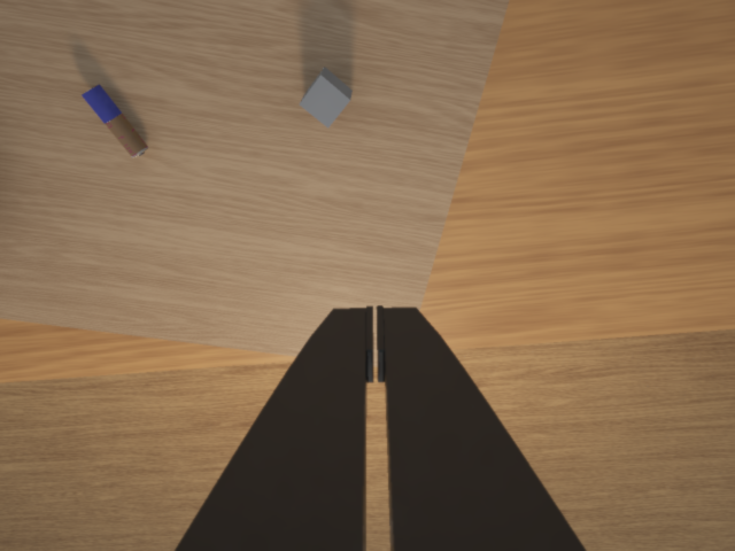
Q: How far is the battery at pixel (115, 121) from me, looking through this camera?
A: It's 12.9 in away.
Q: Which is further into the scene, the surface at (368, 43) or the surface at (415, 165)?
A: That's the surface at (415, 165).
Q: How far off is the block at pixel (326, 98) from whoever took this picture?
A: Estimated at 12.0 in.
